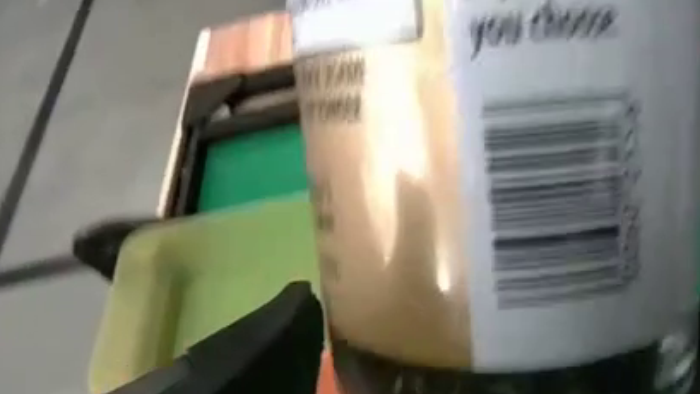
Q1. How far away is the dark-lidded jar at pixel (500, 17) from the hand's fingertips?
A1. 64 mm

